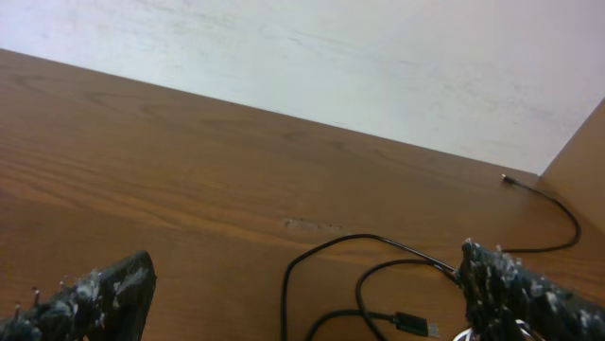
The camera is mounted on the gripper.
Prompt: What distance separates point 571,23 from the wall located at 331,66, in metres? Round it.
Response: Approx. 0.41 m.

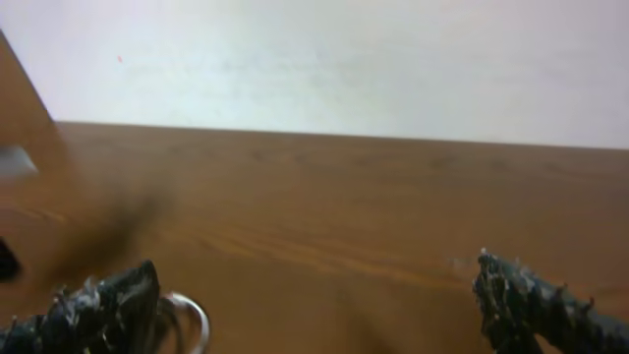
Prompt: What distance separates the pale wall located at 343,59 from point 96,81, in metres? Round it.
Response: Approx. 0.62 m.

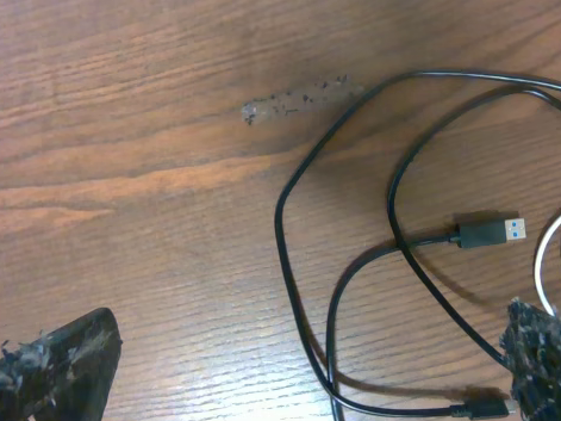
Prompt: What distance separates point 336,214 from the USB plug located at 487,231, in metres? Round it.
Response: Approx. 0.09 m.

